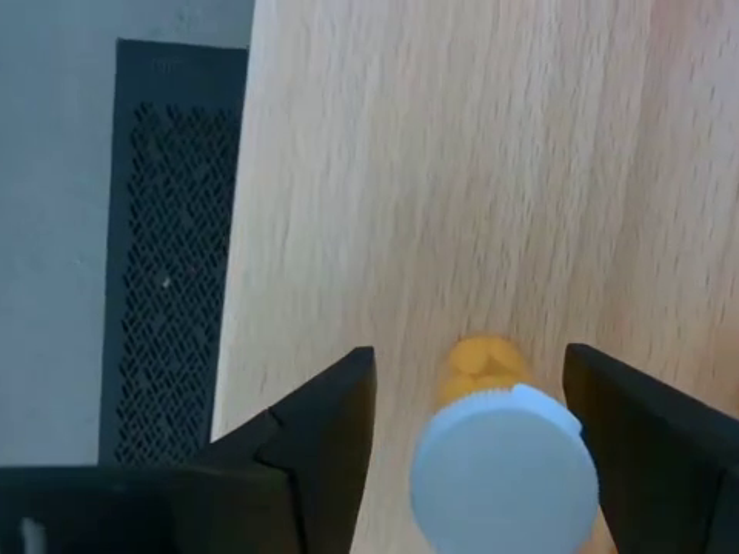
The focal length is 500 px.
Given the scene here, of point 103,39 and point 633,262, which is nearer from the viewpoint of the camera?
point 633,262

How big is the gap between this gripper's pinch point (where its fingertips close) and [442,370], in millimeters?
22

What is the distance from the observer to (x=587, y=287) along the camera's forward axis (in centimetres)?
12.0

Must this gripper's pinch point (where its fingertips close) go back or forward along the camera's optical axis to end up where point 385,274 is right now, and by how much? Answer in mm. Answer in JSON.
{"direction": "forward", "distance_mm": 22}

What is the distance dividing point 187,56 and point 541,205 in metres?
0.573

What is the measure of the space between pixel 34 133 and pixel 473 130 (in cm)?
143.8

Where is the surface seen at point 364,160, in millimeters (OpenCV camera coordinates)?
(-1, -30, 128)

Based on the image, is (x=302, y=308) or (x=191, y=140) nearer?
(x=302, y=308)

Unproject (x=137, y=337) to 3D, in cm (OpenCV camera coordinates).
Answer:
(-27.4, 7.3, 62.4)

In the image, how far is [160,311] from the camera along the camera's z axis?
2.023 ft

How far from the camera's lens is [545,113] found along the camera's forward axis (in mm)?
119

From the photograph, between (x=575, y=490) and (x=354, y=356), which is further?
(x=354, y=356)

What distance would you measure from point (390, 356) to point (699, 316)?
3.11 inches

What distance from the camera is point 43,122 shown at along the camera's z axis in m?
1.261

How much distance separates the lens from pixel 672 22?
0.366ft

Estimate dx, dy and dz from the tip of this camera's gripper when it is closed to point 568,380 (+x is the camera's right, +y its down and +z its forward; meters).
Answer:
(0.019, 0.001, -0.008)

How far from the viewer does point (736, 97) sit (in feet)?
0.362

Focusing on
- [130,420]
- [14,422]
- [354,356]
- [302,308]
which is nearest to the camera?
[354,356]

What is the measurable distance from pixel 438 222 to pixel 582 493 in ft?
0.244

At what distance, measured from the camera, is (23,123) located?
1.271 meters

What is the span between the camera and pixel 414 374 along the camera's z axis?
13.0cm

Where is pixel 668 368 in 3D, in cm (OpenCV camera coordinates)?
(7.6, 2.3, 11.8)

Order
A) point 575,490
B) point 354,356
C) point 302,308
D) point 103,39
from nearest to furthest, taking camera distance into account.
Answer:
1. point 575,490
2. point 354,356
3. point 302,308
4. point 103,39

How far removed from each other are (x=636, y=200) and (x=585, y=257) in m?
0.019

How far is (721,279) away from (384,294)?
8.4 cm

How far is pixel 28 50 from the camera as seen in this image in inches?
49.38

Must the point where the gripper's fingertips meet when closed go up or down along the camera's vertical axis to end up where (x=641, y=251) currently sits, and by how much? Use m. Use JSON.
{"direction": "up", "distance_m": 0.026}
